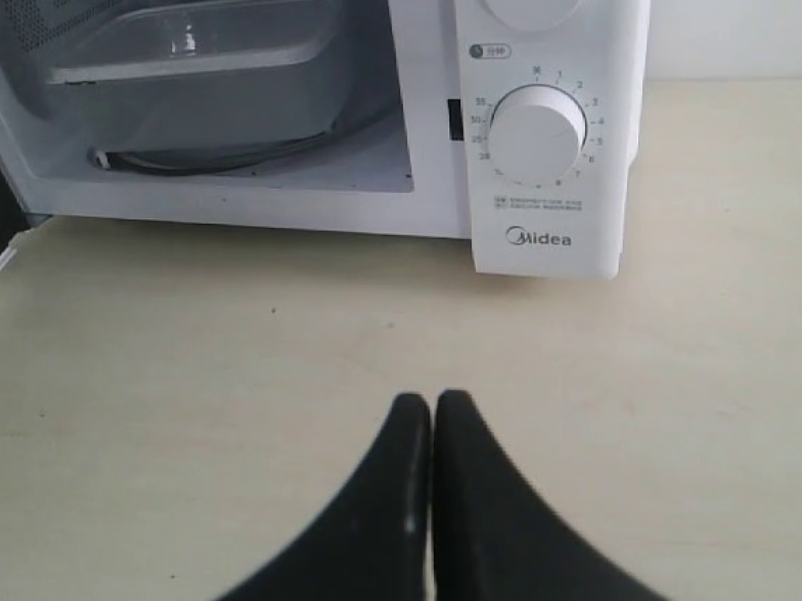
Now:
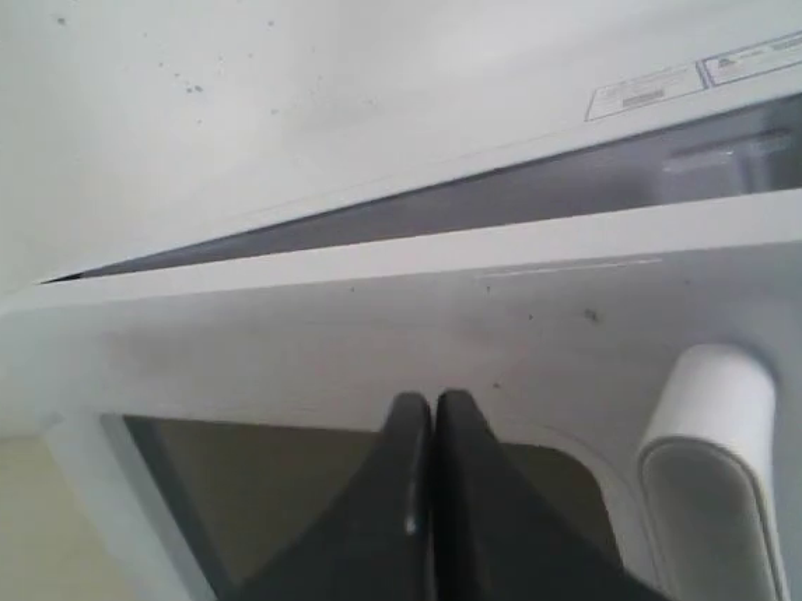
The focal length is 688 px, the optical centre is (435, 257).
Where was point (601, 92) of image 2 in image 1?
out of view
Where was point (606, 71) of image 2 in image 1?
out of view
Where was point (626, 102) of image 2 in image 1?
out of view
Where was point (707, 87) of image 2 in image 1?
out of view
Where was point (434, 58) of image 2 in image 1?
out of view
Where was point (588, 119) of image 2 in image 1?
out of view
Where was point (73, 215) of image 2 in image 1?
out of view
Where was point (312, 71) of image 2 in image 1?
out of view
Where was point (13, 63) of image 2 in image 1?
out of view
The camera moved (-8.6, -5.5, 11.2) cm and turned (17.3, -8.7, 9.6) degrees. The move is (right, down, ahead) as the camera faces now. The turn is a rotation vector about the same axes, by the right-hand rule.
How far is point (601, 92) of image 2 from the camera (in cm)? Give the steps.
Same point in image 1: out of view, so can't triangulate
Estimated depth ~ 31.8 cm
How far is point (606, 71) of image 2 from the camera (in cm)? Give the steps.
Same point in image 1: out of view, so can't triangulate
Estimated depth ~ 37.0 cm
